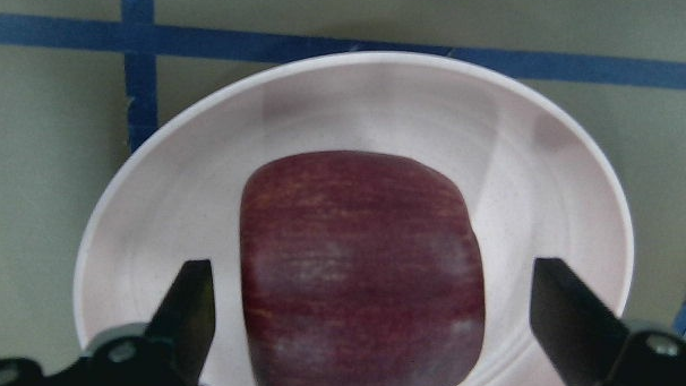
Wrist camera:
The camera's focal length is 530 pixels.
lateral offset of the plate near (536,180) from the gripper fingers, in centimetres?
Right by 6.2 centimetres
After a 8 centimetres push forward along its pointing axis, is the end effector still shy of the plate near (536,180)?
No
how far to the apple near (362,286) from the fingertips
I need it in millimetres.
34 millimetres
